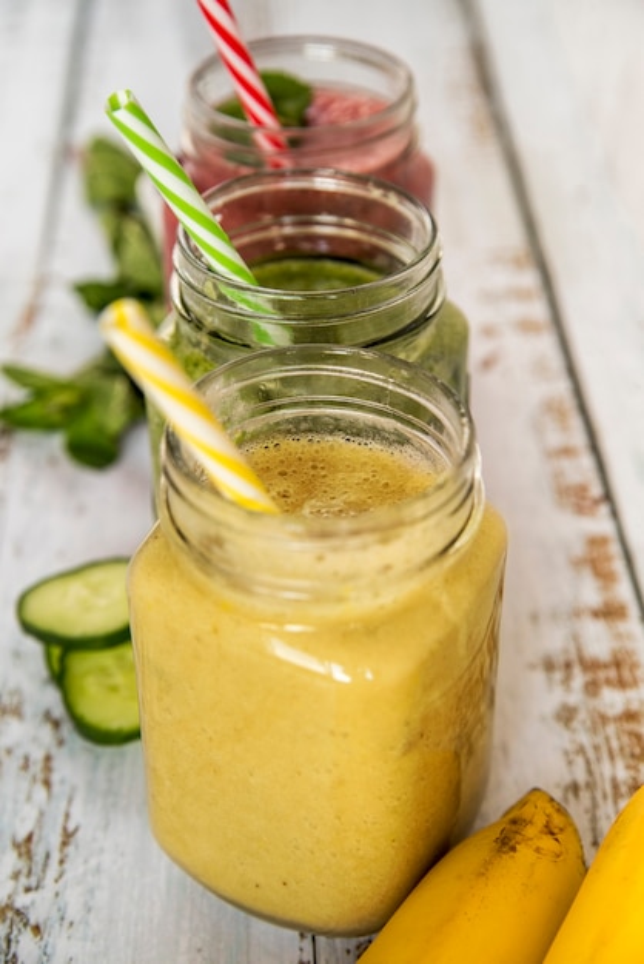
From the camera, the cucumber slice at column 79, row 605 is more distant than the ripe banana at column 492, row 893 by one hundred ten millimetres.
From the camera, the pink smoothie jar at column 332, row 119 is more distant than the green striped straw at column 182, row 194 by one hundred fifty-seven millimetres.
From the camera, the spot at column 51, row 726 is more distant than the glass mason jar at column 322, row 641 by one hundred seventeen millimetres.
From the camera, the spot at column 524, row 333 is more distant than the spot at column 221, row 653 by two hundred fifty-eight millimetres.
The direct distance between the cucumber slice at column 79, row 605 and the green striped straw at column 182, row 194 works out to one hundred thirty-seven millimetres.
